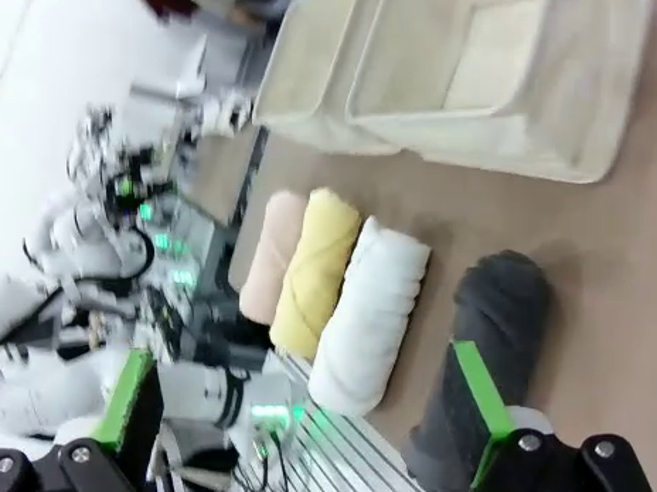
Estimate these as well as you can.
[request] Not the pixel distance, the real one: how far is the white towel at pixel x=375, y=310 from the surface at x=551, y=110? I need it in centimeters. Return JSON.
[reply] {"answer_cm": 28}
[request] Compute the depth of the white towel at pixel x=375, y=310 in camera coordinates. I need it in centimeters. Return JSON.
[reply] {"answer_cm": 53}
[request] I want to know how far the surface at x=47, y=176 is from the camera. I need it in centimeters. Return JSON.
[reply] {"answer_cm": 436}
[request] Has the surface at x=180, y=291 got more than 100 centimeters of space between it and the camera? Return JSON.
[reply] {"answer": true}
